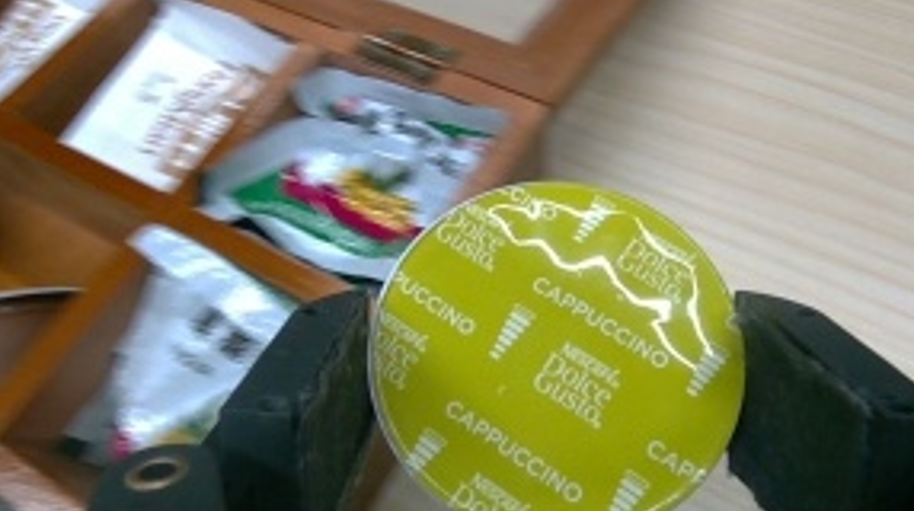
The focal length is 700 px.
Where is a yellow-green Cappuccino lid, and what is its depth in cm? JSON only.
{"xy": [557, 343], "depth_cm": 8.5}
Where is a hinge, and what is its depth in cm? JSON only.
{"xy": [410, 55], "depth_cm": 18.0}
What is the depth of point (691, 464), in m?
0.084
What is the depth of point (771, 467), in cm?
8.1
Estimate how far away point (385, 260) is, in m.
0.155
